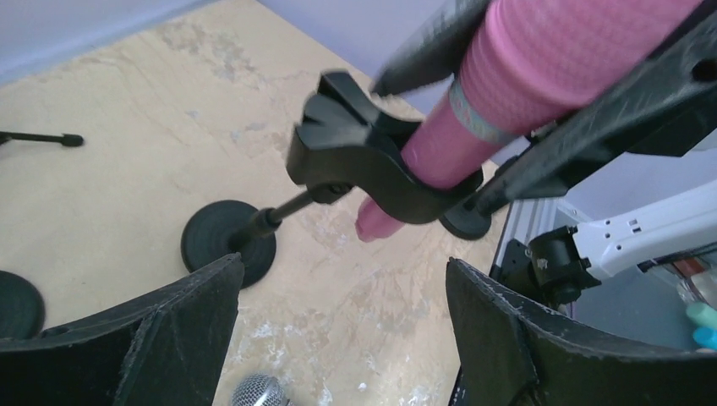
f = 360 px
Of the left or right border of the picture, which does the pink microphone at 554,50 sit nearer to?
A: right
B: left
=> A
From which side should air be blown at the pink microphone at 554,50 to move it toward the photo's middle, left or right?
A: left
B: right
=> B
